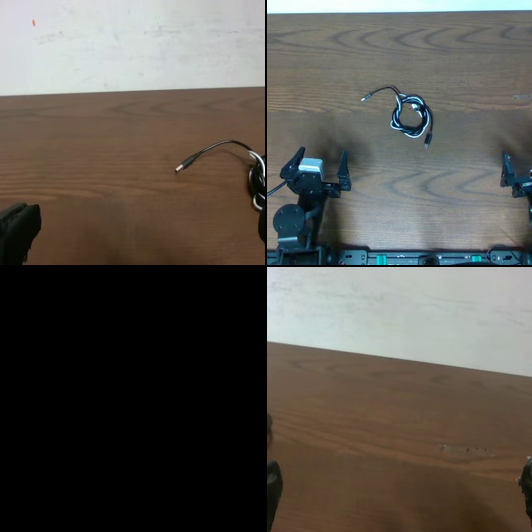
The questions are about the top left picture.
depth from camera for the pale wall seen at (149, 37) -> around 546 millimetres
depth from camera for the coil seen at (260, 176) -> around 306 millimetres
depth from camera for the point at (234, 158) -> around 376 millimetres
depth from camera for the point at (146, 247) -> around 260 millimetres
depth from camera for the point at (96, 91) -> around 615 millimetres
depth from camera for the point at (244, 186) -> around 324 millimetres
